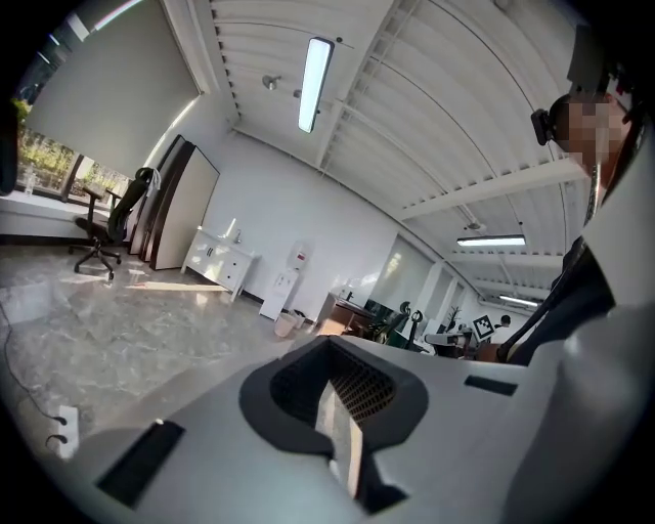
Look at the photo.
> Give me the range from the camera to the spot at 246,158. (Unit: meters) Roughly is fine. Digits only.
2.5
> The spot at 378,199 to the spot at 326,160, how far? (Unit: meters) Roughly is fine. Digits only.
1.3
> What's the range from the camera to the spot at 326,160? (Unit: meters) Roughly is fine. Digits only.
2.6
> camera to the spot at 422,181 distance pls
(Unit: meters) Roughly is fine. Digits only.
2.0
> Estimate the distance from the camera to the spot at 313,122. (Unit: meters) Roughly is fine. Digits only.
1.5
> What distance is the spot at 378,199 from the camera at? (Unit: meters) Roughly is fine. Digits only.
3.0
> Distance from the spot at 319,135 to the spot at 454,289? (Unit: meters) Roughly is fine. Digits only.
5.2
